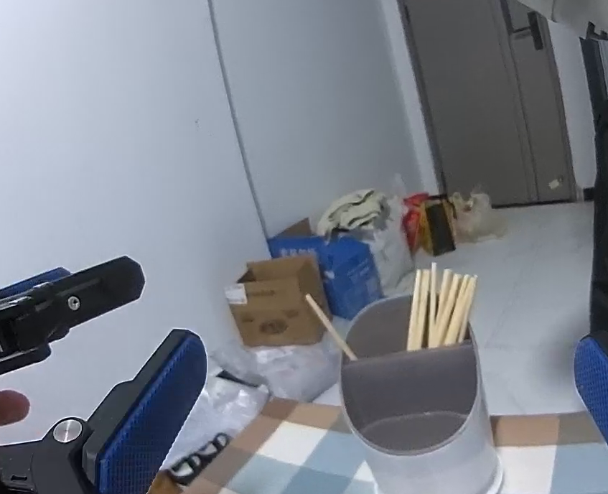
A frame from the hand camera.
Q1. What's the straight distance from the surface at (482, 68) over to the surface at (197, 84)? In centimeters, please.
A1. 168 cm.

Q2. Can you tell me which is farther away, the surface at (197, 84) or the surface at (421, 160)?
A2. The surface at (421, 160).

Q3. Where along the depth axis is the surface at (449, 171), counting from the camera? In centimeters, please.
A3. 261 cm.

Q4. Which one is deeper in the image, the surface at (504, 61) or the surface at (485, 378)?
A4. The surface at (504, 61).

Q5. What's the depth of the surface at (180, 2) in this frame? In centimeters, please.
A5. 129 cm.

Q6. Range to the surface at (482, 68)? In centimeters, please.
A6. 223 cm.

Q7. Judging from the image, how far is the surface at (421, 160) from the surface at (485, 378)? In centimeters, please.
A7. 181 cm.

